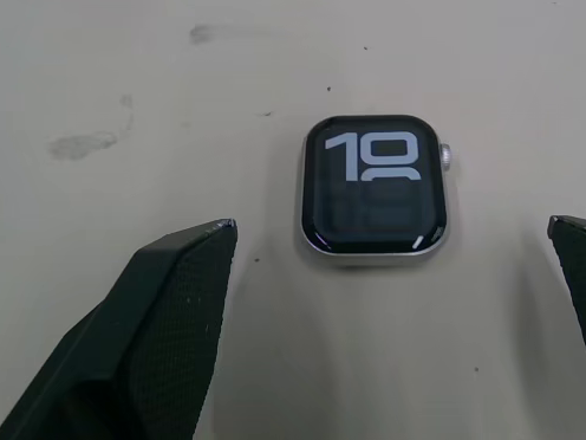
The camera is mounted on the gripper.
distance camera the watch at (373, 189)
About 107 millimeters.
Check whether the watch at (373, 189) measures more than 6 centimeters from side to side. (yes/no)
No.
